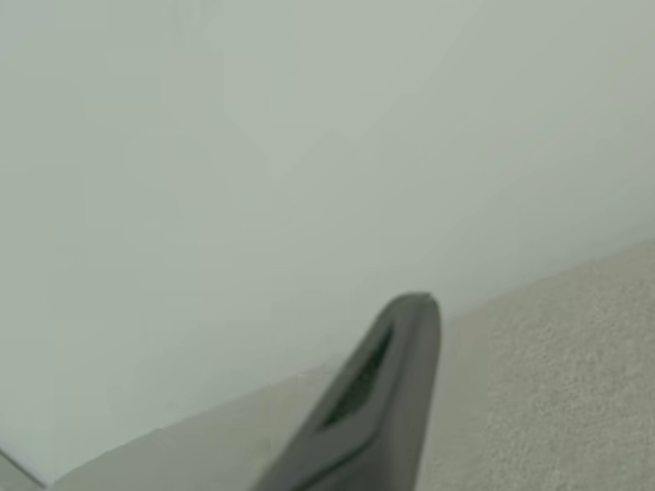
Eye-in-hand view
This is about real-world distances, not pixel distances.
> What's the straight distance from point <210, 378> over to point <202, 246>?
about 0.171 metres
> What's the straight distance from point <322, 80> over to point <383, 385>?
about 0.620 metres
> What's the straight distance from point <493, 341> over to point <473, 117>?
about 0.244 metres
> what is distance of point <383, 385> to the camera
about 0.092 metres
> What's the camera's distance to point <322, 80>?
about 0.695 metres
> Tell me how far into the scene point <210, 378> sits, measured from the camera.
about 0.944 metres
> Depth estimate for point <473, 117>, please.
about 0.654 metres
